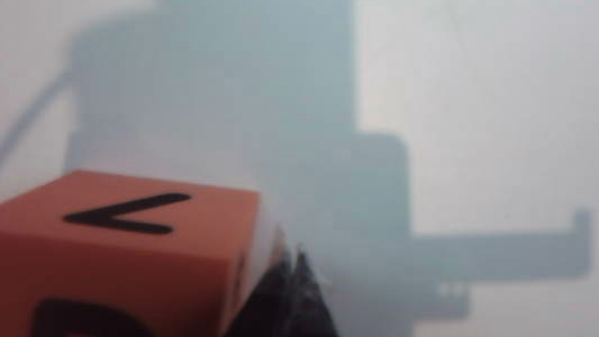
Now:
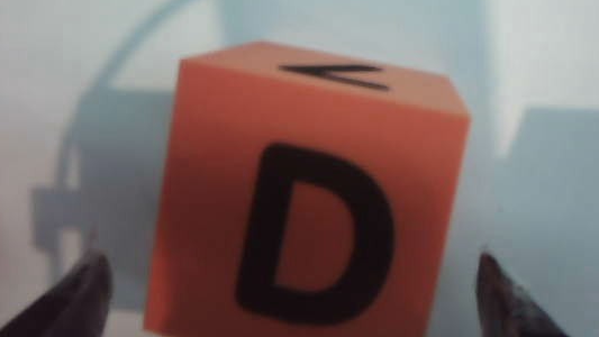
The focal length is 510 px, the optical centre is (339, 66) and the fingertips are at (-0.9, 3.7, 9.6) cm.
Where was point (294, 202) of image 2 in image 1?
out of view
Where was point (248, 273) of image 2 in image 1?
out of view
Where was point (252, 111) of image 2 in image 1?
[24, 271]
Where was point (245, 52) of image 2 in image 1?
[42, 196]
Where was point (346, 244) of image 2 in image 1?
out of view
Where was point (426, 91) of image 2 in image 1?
[214, 226]
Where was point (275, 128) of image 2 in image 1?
[47, 286]
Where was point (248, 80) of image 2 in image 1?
[20, 241]
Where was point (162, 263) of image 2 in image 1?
out of view
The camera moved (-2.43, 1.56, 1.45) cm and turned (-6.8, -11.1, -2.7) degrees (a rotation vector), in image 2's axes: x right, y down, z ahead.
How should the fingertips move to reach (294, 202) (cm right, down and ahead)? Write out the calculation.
In image 1: out of view, so can't triangulate
Estimated depth ≈ 8.8 cm
Right of the camera = (x - centre x) × depth / focal length = (294 - 339) × 8.8 / 510 = -0.8 cm
Down from the camera = (y - centre y) × depth / focal length = (202 - 66) × 8.8 / 510 = 2.3 cm
From the fingertips = (right, down, depth) - fingertips = (-0.8, 2.3, 8.8) - (-0.9, 3.7, 9.6) = (0.1, -1.4, -0.8) cm
Between the fingers? maybe
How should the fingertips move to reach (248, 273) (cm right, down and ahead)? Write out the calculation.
In image 1: out of view, so can't triangulate
Estimated depth ≈ 9.0 cm
Right of the camera = (x - centre x) × depth / focal length = (248 - 339) × 9.0 / 510 = -1.6 cm
Down from the camera = (y - centre y) × depth / focal length = (273 - 66) × 9.0 / 510 = 3.7 cm
From the fingertips = (right, down, depth) - fingertips = (-1.6, 3.7, 9.0) - (-0.9, 3.7, 9.6) = (-0.7, 0.0, -0.6) cm
Between the fingers? yes
